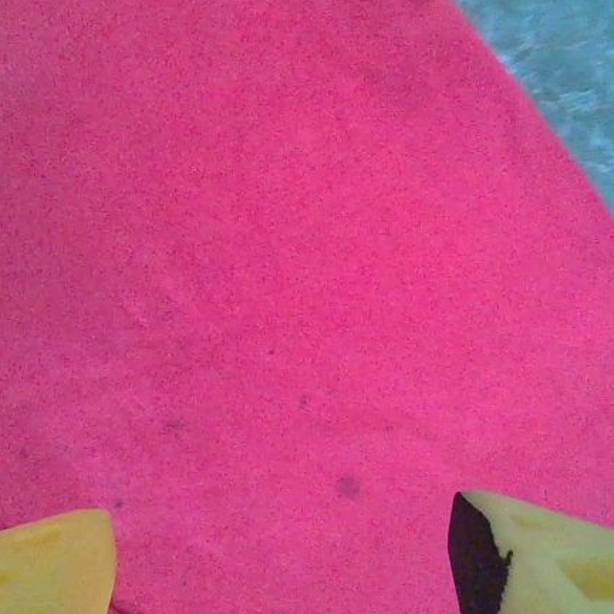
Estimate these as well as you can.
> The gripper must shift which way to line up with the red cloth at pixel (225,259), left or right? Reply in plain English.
Left!
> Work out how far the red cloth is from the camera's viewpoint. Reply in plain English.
19.2 cm from the camera.
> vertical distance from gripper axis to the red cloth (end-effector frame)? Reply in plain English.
Go 0.5 cm up.
